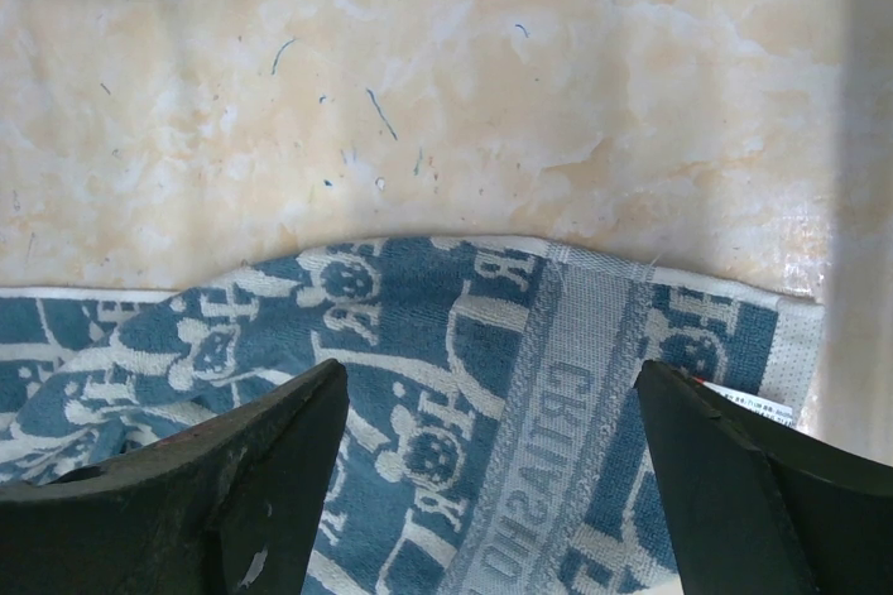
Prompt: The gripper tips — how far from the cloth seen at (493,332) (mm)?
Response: 68

